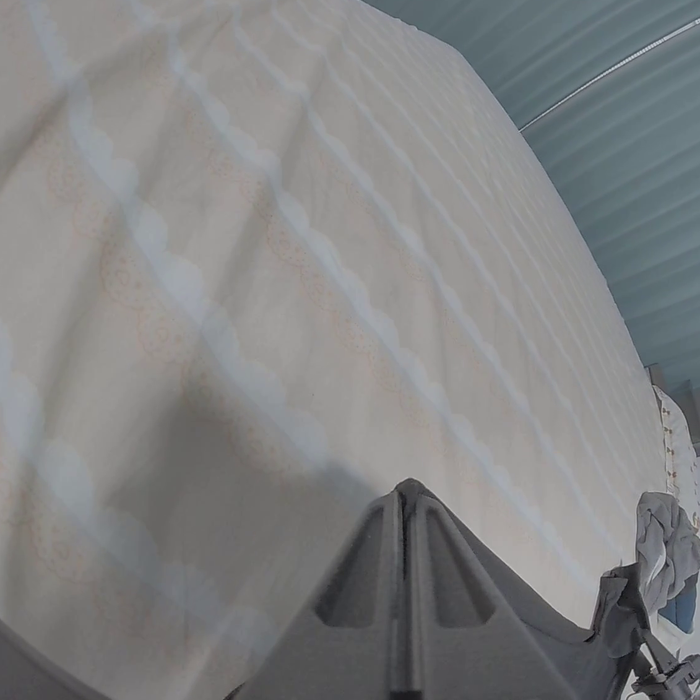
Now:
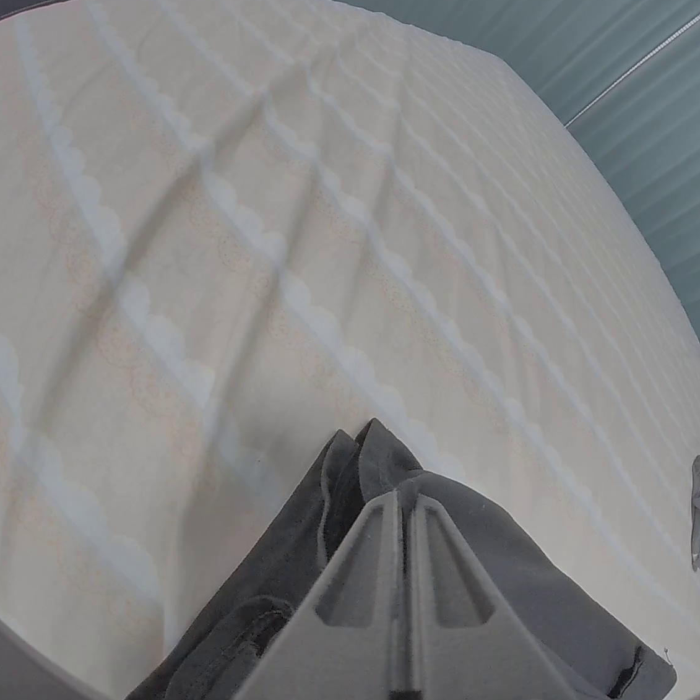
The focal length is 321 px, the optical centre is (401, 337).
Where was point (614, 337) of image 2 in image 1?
[567, 394]
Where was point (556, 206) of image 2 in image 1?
[509, 231]
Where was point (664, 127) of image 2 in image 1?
[622, 140]
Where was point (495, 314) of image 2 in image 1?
[422, 423]
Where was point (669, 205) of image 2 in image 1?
[618, 220]
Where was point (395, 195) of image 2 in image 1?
[270, 243]
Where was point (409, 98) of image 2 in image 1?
[330, 81]
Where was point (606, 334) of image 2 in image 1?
[560, 394]
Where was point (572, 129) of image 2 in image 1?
[525, 134]
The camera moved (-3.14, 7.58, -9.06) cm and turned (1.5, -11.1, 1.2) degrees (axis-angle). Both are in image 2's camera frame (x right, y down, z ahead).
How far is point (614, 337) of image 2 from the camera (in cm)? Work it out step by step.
In image 1: (567, 394)
Lens distortion: too large to triangulate
Estimated depth ≈ 41.1 cm
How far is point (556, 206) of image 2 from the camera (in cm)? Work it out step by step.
In image 1: (509, 231)
Lens distortion: too large to triangulate
Estimated depth ≈ 46.6 cm
